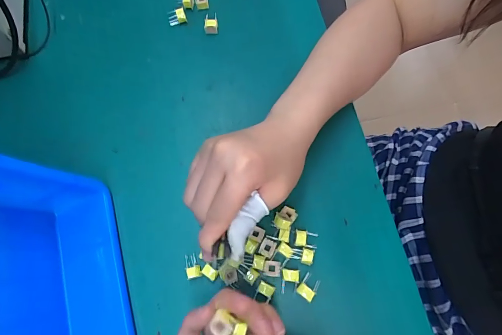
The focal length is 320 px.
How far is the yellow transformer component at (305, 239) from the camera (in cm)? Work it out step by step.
Edge pixels: (295, 235), (318, 236)
Real size ≈ 2.3 cm
Size in the image = √((318 - 295)² + (236 - 235)²) = 23 px
Distance from the camera = focal length · real size / size in the image = 320 · 2.3 / 23 = 32.0 cm
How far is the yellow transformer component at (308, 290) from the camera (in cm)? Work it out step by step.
Edge pixels: (319, 281), (304, 299)
Real size ≈ 2.2 cm
Size in the image = √((319 - 304)² + (299 - 281)²) = 23 px
Distance from the camera = focal length · real size / size in the image = 320 · 2.2 / 23 = 30.6 cm
